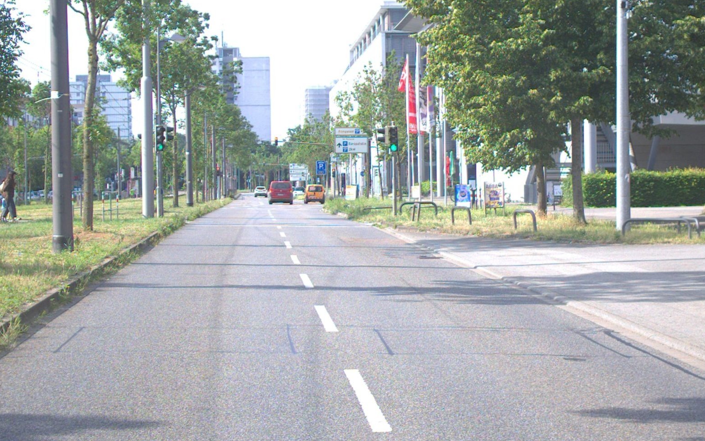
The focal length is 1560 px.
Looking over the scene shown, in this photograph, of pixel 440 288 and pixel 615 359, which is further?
pixel 440 288

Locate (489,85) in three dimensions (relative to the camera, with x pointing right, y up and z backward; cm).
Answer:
(351, 344, -3994)

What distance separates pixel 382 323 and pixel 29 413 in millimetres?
6853

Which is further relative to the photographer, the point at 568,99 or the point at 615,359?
the point at 568,99

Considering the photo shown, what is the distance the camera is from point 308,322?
1615cm

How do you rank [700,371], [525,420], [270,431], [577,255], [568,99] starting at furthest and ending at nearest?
[568,99] → [577,255] → [700,371] → [525,420] → [270,431]

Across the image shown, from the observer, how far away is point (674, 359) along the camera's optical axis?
1338cm

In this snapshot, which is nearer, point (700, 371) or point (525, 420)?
point (525, 420)

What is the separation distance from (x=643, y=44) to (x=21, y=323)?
26.2 meters

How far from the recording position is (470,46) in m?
38.3

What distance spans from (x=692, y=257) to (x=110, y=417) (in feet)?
62.9

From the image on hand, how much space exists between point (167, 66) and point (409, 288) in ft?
124

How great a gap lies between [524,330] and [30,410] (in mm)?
6787

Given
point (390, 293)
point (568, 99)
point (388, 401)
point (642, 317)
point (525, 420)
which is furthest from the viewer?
point (568, 99)

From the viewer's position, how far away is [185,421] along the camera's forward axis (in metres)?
9.59

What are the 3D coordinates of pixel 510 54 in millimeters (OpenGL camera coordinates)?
(3865, 4016, -38051)

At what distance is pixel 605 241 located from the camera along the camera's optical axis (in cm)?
3285

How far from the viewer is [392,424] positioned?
31.6 feet

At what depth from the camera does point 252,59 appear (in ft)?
242

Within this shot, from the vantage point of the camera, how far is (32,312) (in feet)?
50.3

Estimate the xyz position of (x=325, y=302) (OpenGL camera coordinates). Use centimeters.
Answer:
(-33, -98, -1870)

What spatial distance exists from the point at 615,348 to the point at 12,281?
24.8ft

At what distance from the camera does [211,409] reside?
33.2 feet
